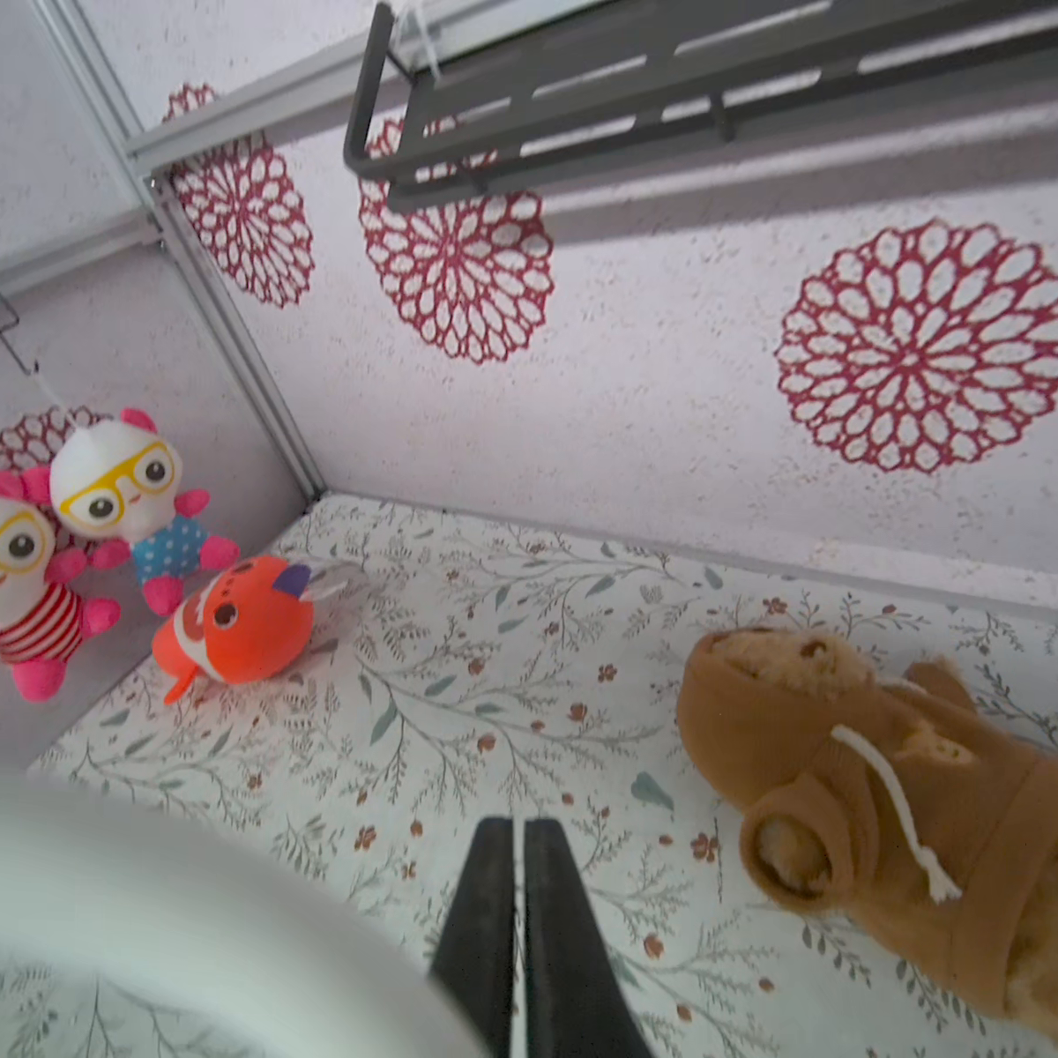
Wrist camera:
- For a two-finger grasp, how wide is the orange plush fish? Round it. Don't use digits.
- Ten centimetres.
